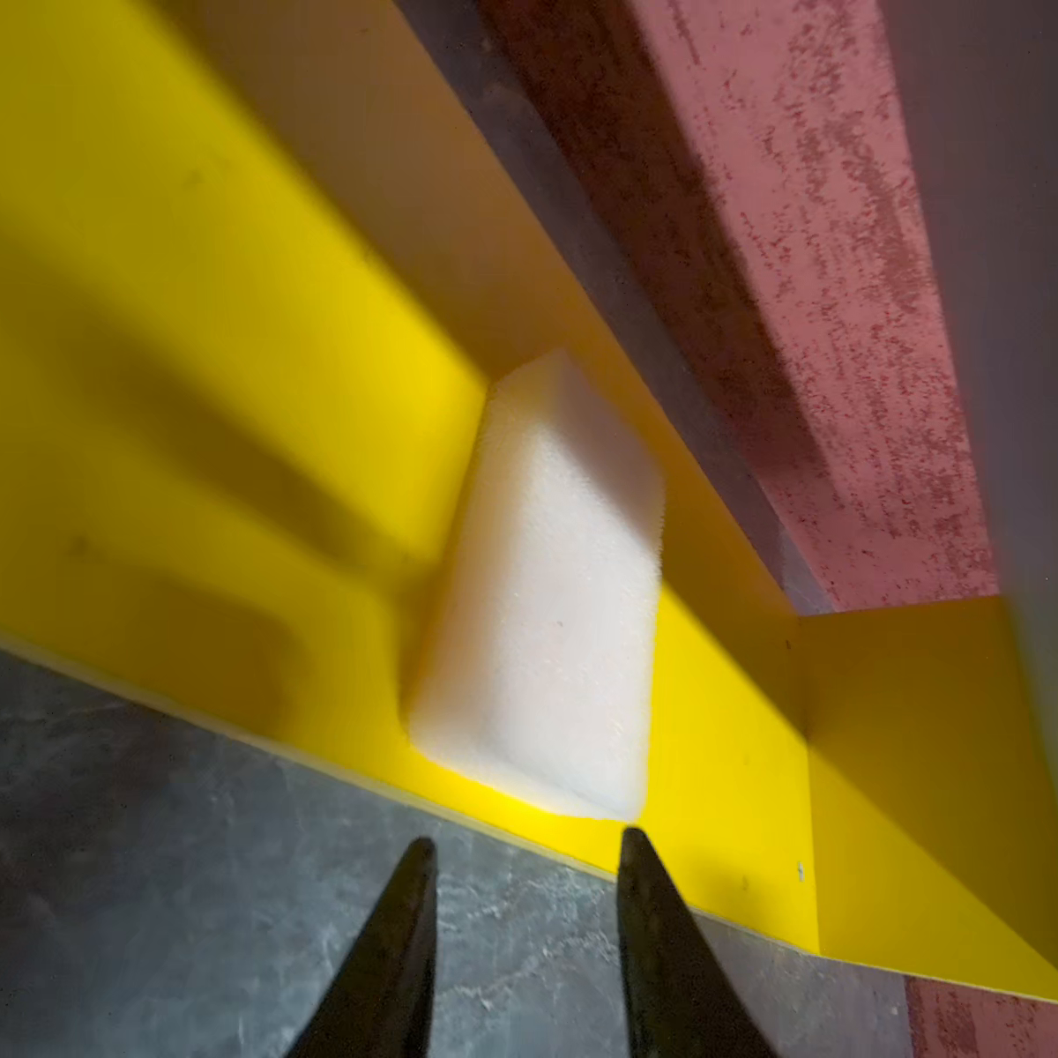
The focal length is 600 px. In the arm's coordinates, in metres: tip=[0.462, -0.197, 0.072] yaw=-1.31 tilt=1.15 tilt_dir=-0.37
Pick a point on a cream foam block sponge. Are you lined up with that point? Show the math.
Cream foam block sponge: pixel (532, 696)
Spot straight below the gripper: (301, 845)
Error right in the image ≈ 0.027 m
Error up in the image ≈ 0.028 m
Image right, in the arm's axes = (cos(yaw), sin(yaw)) = (cos(-1.31), sin(-1.31)) = (0.258, -0.966)
Image up, in the arm's axes = (-sin(yaw), cos(yaw)) = (0.966, 0.258)
Move = error right × image right + error up × image up = 0.027 × (0.258, -0.966) + 0.028 × (0.966, 0.258) = (0.034, -0.019) m
Goal = tip + move = (0.462, -0.197) + (0.034, -0.019) = (0.496, -0.216) m
Length of the move = √(0.034² + (-0.019)²) = 0.039 m
Lined up (within 0.02 m)? 0.039 ≥ 0.02, so no
